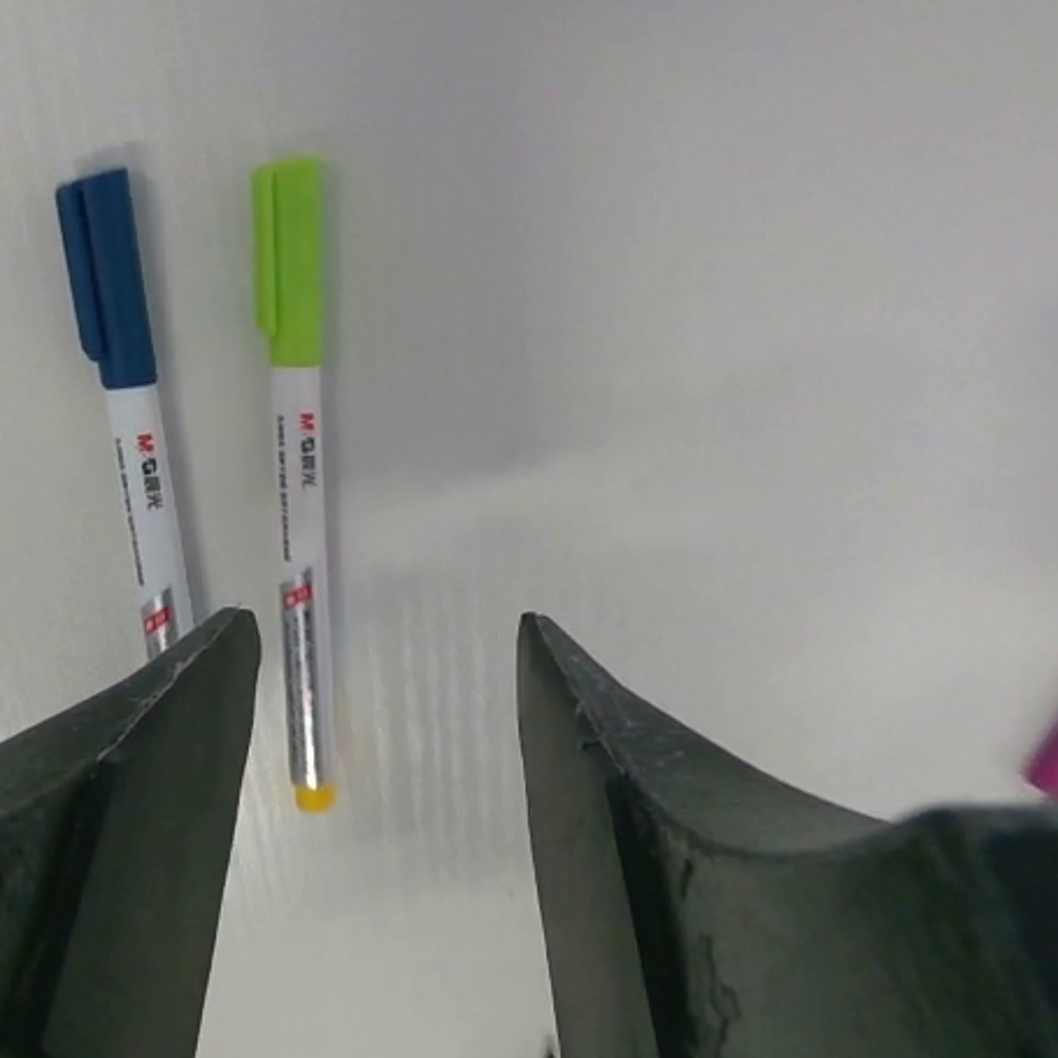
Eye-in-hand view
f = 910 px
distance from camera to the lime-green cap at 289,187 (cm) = 17.8
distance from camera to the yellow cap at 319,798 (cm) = 20.6
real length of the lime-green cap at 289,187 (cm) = 4.0
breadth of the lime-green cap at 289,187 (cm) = 1.3
